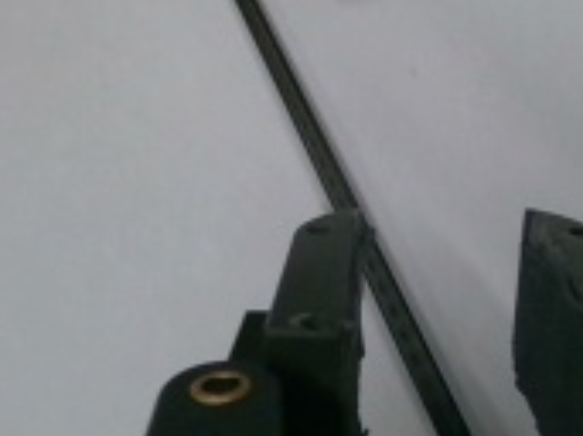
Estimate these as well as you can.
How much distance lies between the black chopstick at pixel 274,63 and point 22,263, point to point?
about 6.8 centimeters
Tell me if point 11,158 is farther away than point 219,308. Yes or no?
yes
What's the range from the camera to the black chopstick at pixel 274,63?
about 16.5 centimeters
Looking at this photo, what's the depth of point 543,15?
about 15.6 centimeters
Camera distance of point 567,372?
about 7.6 centimeters
